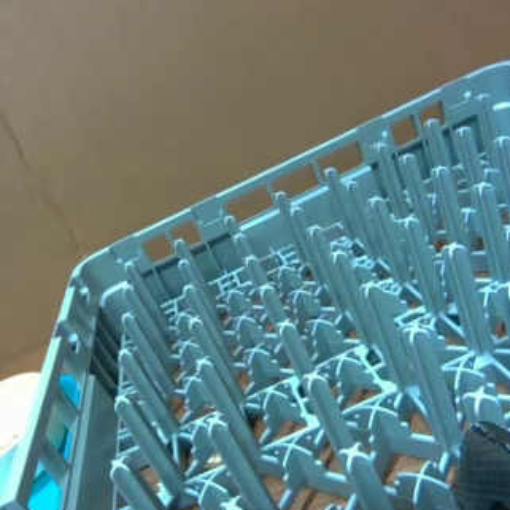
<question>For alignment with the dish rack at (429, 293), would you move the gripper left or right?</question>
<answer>right</answer>
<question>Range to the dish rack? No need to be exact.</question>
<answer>around 364 millimetres</answer>
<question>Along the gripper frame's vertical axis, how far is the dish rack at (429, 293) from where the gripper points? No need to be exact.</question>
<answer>down: 103 millimetres</answer>
